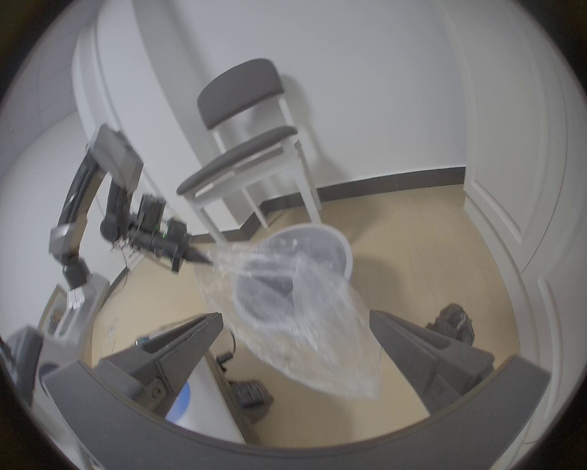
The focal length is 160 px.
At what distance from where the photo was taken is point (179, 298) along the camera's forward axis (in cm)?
73.1

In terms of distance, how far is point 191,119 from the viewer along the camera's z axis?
1.852 feet

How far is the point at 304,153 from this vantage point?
0.75 metres

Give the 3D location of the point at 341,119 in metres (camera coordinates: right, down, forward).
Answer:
(0.212, -0.514, 0.589)

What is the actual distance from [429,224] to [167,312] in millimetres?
1312

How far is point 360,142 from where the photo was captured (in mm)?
630

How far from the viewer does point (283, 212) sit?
1.00 metres

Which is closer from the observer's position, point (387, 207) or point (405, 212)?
point (405, 212)

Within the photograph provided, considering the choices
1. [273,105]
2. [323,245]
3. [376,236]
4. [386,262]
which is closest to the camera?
[323,245]

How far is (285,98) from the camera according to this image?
1.942 feet

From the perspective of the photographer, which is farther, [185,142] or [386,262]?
[185,142]

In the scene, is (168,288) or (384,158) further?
(168,288)

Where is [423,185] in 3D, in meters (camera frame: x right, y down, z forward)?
(0.647, -0.249, 0.636)

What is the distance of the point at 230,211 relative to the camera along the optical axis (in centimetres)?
81.3

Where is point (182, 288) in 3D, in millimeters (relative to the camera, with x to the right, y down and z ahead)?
(-667, 312, 800)

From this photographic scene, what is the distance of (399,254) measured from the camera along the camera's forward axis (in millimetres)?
455

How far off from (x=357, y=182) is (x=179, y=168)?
953 mm

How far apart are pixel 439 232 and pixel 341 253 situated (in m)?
0.45

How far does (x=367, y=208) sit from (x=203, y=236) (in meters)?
1.09

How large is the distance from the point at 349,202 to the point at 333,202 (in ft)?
0.30

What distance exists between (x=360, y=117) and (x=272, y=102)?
417mm

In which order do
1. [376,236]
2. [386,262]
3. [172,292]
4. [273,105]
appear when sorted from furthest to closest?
[172,292]
[273,105]
[376,236]
[386,262]

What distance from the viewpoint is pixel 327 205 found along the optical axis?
85.6 centimetres
